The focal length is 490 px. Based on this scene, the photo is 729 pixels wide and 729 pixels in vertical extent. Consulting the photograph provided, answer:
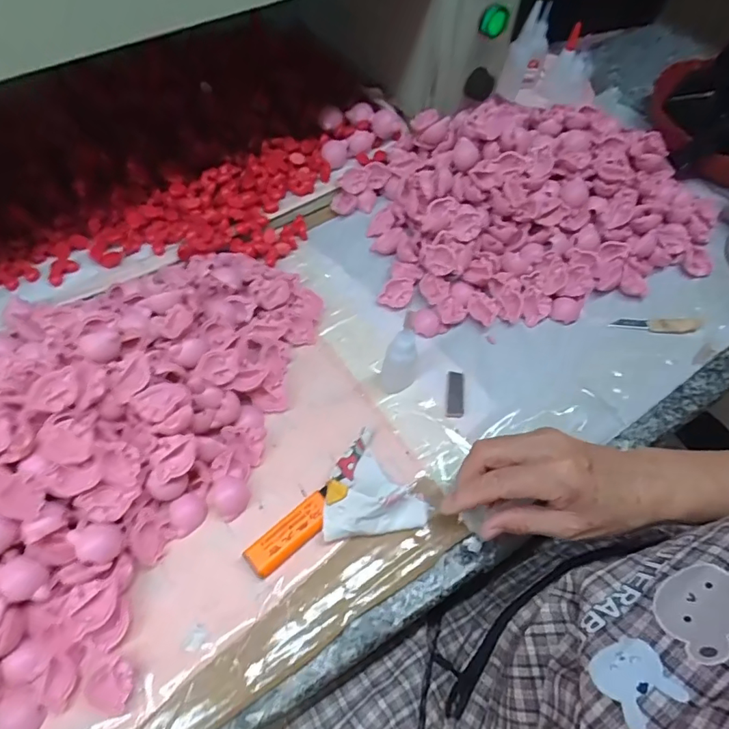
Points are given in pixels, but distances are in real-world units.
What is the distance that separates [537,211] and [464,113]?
0.157 meters

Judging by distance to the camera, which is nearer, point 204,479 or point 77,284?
point 204,479

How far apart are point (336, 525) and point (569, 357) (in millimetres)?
273

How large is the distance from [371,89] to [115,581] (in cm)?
57.0

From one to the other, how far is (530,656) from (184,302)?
0.362 metres

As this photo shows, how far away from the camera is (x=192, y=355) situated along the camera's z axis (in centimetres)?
39.2

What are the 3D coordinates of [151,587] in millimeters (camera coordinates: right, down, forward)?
(-150, 157, 348)

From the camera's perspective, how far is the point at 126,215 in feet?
1.653

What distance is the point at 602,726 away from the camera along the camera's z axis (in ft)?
0.732

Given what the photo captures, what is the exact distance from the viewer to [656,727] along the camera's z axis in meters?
0.213

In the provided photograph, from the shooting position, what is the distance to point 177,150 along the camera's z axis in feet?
1.790

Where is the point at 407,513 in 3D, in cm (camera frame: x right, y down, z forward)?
(3.3, 11.2, 37.1)

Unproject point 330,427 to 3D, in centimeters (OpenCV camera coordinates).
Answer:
(-2.9, 5.4, 42.3)

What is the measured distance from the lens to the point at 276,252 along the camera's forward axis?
0.509 metres

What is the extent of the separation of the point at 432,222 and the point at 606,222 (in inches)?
7.46

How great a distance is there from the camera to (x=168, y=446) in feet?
1.165

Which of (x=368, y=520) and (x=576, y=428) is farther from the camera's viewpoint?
(x=576, y=428)

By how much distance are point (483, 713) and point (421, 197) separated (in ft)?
1.492

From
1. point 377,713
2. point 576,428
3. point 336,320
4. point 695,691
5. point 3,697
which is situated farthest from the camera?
point 336,320

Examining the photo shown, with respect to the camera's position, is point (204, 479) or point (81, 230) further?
point (81, 230)

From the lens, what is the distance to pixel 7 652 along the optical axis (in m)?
0.310

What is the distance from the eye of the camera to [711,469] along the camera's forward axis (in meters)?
0.347

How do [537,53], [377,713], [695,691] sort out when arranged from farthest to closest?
[537,53], [377,713], [695,691]
